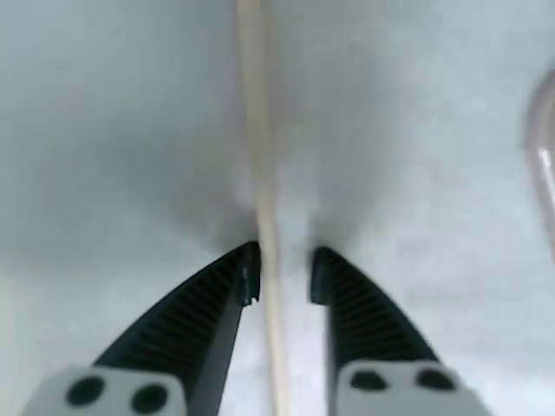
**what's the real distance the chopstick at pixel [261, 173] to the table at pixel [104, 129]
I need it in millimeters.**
Taking depth into account, the chopstick at pixel [261, 173] and the table at pixel [104, 129] are 44mm apart.

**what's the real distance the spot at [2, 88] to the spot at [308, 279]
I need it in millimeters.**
Taking depth into account, the spot at [2, 88] and the spot at [308, 279] are 101mm apart.

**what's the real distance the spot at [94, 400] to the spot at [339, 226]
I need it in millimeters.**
Taking depth into account, the spot at [94, 400] and the spot at [339, 226] are 77mm apart.

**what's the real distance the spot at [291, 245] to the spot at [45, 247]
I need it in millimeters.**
Taking depth into account, the spot at [291, 245] and the spot at [45, 247] are 76mm apart.

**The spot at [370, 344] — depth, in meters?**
The camera sees the spot at [370, 344] at a depth of 0.088m.

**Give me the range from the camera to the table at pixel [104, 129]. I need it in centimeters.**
The camera sees the table at pixel [104, 129] at a depth of 10.7cm.

